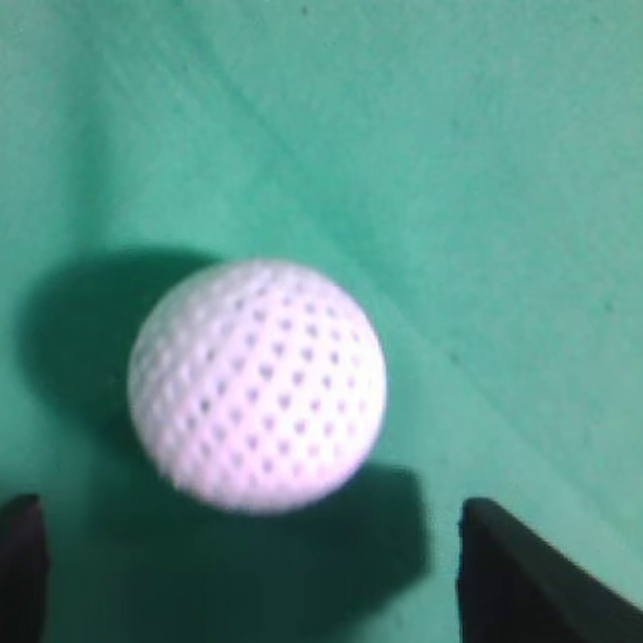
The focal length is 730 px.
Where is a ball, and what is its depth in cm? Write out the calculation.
Pixel: (257, 388)
Endpoints: (129, 387), (385, 387)
Size in the image = 385 - 129 = 256 px
Physical size ≈ 4.2 cm
Distance = focal length × physical size / size in the image = 730 × 4.2 / 256 = 12.0 cm
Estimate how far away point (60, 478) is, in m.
0.149
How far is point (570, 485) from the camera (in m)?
0.148
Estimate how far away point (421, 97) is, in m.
0.149
